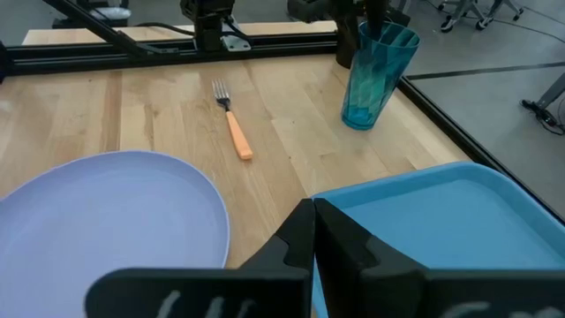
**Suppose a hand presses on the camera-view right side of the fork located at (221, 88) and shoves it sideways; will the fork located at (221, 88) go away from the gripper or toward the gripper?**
Away from the gripper.

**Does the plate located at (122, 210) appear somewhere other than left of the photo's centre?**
No.

